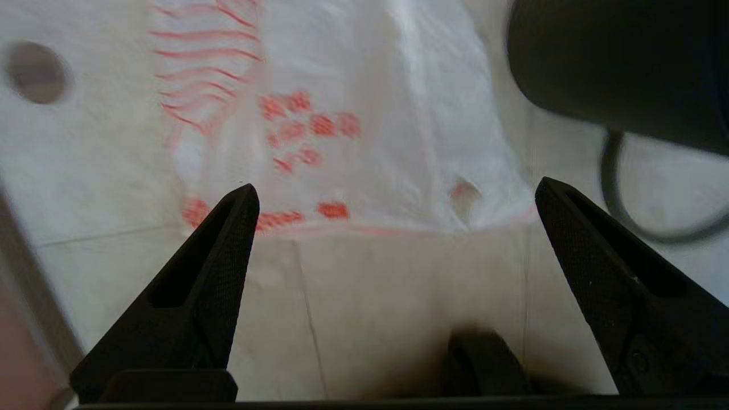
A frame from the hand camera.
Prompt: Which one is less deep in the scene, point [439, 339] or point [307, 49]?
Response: Point [307, 49] is closer to the camera.

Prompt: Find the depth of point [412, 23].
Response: Its depth is about 27.3 cm.

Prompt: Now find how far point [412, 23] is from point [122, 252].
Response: approx 43.8 cm

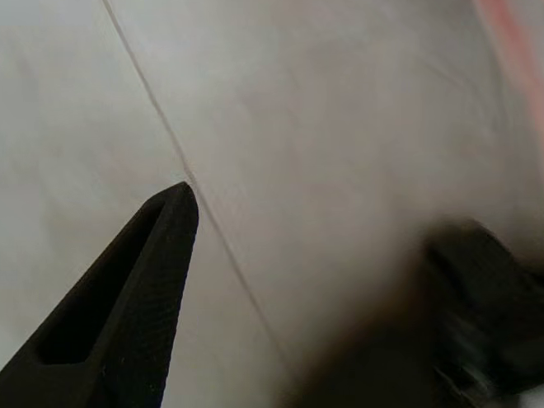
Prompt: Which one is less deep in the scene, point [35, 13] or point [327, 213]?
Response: Point [35, 13] is closer to the camera.

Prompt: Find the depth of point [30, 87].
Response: Its depth is about 46.3 cm.

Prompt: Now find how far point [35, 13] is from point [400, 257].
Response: approx 42.2 cm

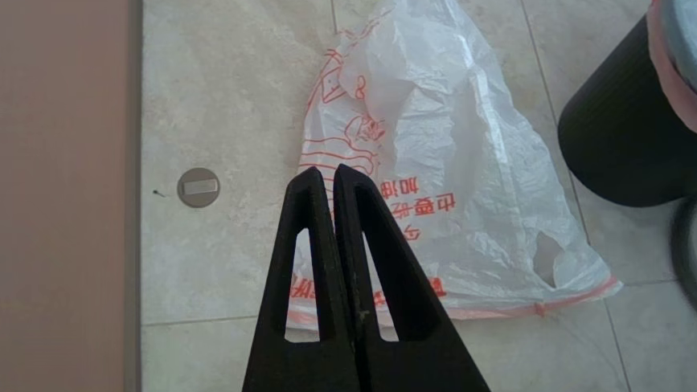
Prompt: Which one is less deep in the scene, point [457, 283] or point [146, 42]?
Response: Point [457, 283] is closer to the camera.

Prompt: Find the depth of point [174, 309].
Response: Its depth is about 66.1 cm.

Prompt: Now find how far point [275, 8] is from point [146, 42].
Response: approx 21.9 cm

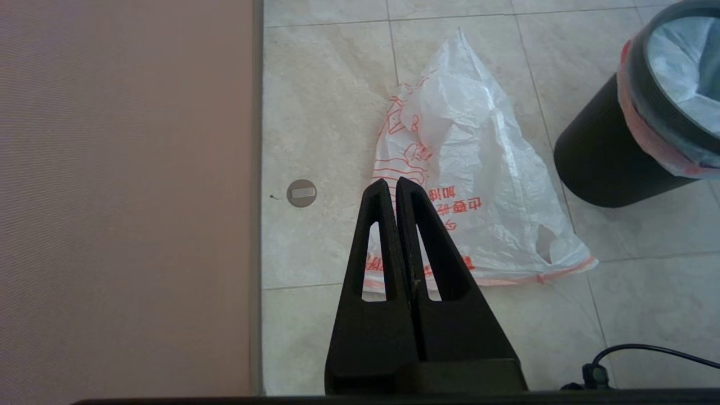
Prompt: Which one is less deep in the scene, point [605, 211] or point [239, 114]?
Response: Point [239, 114] is closer to the camera.

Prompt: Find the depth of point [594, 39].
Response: Its depth is about 92.3 cm.

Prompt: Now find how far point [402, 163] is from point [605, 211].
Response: approx 43.5 cm

